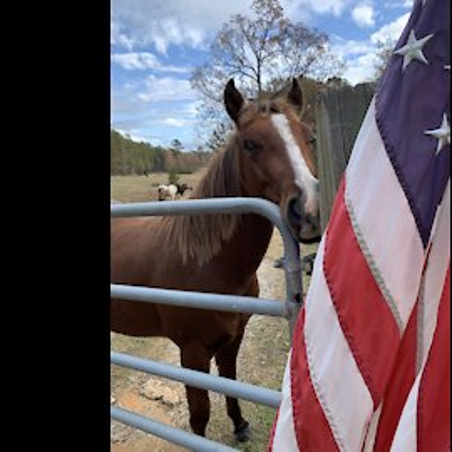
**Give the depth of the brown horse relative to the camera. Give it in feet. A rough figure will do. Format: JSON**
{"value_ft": 9}

